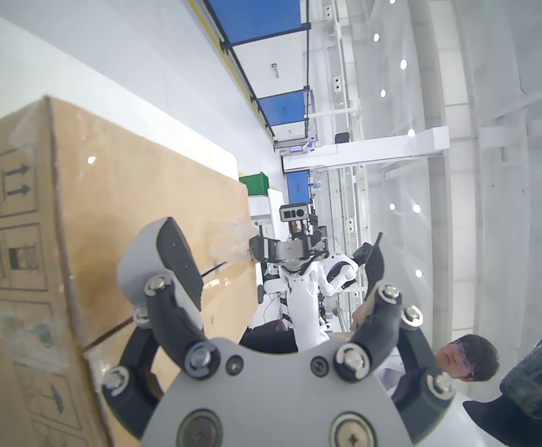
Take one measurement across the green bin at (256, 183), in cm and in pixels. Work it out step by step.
Actual size ~ 21.5 cm
Edge pixels: (252, 175), (257, 195)
Size in the image = sqrt((257 - 252)**2 + (195 - 175)**2) = 21 px
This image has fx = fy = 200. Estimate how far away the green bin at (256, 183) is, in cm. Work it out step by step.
Depth = focal length * actual size / size in the image = 200 * 21.5 / 21 = 204.8 cm
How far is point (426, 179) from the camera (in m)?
4.576
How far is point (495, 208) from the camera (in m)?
3.529
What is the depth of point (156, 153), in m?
0.156
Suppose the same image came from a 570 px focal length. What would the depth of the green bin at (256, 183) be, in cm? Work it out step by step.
Depth = focal length * actual size / size in the image = 570 * 21.5 / 21 = 583.6 cm
